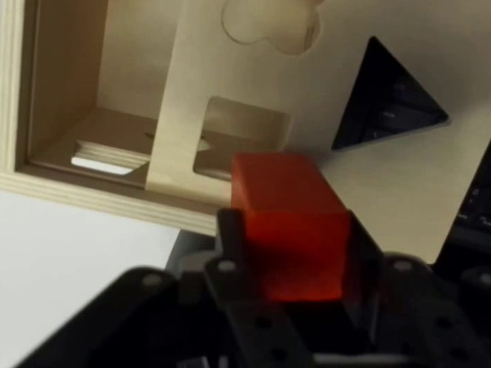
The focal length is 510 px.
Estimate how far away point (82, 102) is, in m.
0.307
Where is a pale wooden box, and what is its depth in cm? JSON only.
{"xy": [144, 88], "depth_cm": 33.5}
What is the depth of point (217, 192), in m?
0.229
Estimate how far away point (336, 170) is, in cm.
21.8
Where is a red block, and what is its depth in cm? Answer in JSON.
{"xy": [293, 208], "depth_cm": 15.1}
